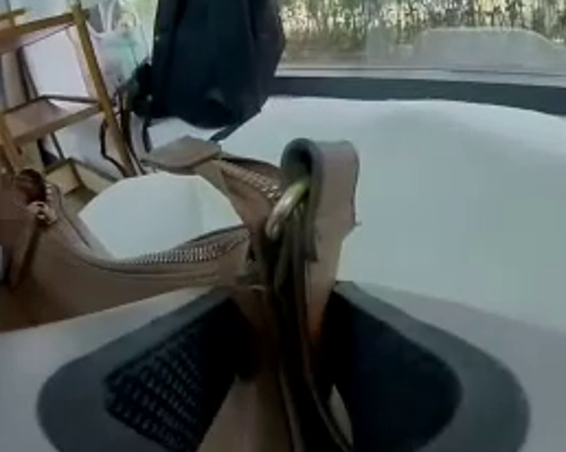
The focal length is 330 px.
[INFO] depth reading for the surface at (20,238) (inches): 7
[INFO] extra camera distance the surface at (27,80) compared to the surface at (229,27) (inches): 27
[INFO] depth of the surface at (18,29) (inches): 19
